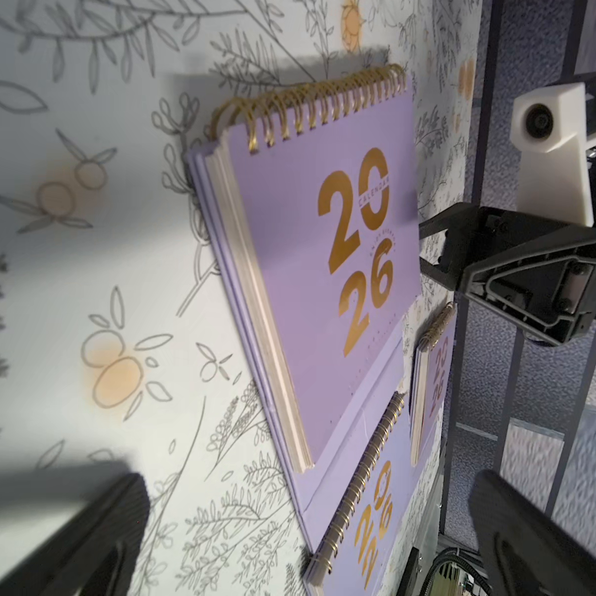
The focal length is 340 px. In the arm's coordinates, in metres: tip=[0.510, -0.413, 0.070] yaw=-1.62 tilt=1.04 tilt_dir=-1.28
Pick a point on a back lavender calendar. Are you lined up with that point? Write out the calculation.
Back lavender calendar: pixel (308, 199)
Where the gripper would land if lowered vertically: (205, 438)
Error right in the image: about 0.042 m
Error up in the image: about 0.078 m
Image right, in the arm's axes = (cos(yaw), sin(yaw)) = (cos(-1.62), sin(-1.62)) = (-0.049, -0.999)
Image up, in the arm's axes = (-sin(yaw), cos(yaw)) = (0.999, -0.049)
Move = error right * image right + error up * image up = 0.042 * (-0.049, -0.999) + 0.078 * (0.999, -0.049) = (0.076, -0.046) m
Goal = tip + move = (0.510, -0.413) + (0.076, -0.046) = (0.586, -0.459) m
Distance to move = sqrt(0.076^2 + (-0.046)^2) = 0.089 m
Lined up (within 0.02 m)? 0.089 >= 0.02, so no
